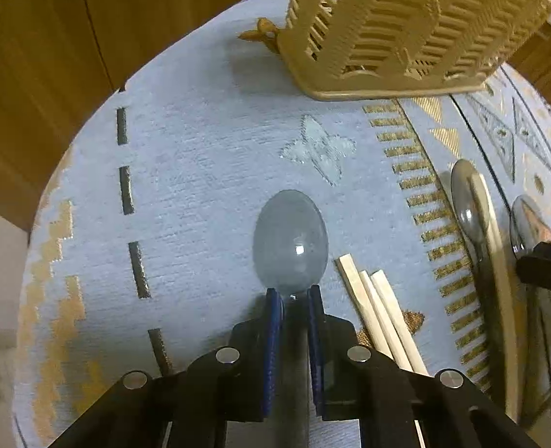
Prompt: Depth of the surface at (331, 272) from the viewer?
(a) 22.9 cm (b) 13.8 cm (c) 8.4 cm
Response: b

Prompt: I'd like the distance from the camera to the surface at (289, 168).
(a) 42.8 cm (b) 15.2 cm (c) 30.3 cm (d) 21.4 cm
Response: b

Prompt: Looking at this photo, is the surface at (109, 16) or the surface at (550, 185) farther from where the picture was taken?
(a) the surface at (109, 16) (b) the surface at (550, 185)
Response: a

